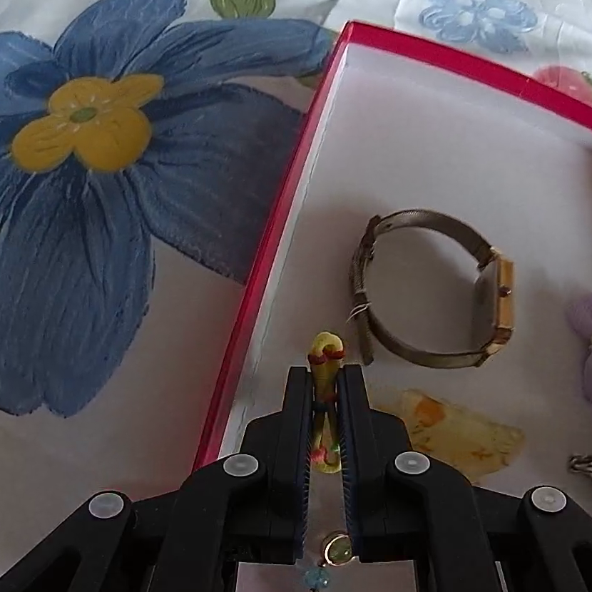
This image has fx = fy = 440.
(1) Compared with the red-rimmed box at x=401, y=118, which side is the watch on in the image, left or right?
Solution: right
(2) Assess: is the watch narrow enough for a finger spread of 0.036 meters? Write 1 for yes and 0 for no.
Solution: 0
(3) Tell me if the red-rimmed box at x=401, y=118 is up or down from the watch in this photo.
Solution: up
